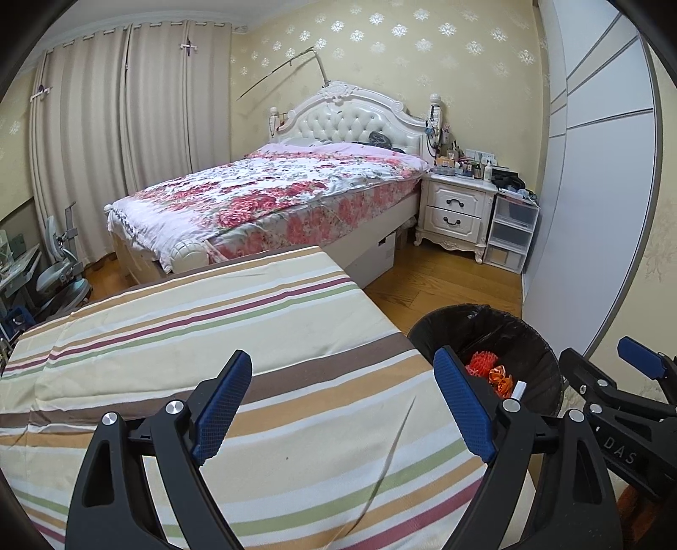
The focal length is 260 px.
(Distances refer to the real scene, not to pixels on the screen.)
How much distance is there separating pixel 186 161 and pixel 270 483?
311.8cm

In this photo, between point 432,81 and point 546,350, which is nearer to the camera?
point 546,350

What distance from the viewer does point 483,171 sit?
62.65 inches

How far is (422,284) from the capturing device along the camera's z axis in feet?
4.846

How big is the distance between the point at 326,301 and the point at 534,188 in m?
2.070

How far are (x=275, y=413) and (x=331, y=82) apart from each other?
8.719ft

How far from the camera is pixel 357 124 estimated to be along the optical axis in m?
1.996

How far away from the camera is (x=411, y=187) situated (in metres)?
1.539

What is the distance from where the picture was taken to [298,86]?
215.8 cm

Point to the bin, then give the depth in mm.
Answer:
(533,351), 350 mm

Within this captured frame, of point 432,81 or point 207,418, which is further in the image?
point 432,81

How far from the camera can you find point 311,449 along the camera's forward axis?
171 millimetres

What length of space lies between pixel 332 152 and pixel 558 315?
1.816 m

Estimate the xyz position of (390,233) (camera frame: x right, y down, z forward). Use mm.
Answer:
(286, -300, 1499)

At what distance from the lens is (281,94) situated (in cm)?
229.9

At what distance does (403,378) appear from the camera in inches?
8.93

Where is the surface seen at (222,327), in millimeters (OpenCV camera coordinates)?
(-146, 53, 291)

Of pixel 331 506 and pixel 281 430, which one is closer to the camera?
pixel 331 506
